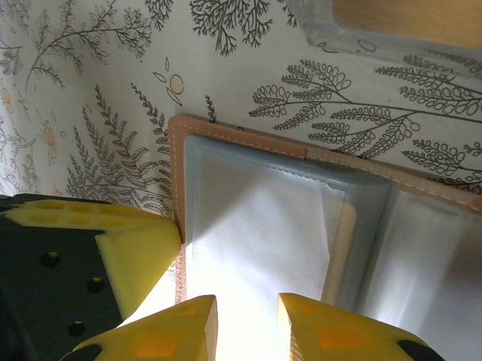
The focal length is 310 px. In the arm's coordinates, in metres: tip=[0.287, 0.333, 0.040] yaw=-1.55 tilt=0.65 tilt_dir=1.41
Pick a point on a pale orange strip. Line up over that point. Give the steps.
Pale orange strip: pixel (341, 246)
Going straight down, the gripper lands at: (280, 277)
Offset right in the picture ≈ 0.020 m
Offset up in the picture ≈ 0.020 m
Picture right, in the arm's axes = (cos(yaw), sin(yaw)) = (cos(-1.55), sin(-1.55)) = (0.021, -1.000)
Picture up, in the arm's axes = (-sin(yaw), cos(yaw)) = (1.000, 0.021)
Move = offset right · picture right + offset up · picture up = 0.020 · (0.021, -1.000) + 0.020 · (1.000, 0.021) = (0.020, -0.020) m
Goal = tip + move = (0.287, 0.333) + (0.020, -0.020) = (0.307, 0.313) m
Distance to move = √(0.020² + (-0.020)²) = 0.028 m
Lined up before the move (within 0.02 m)? 0.028 ≥ 0.02, so no
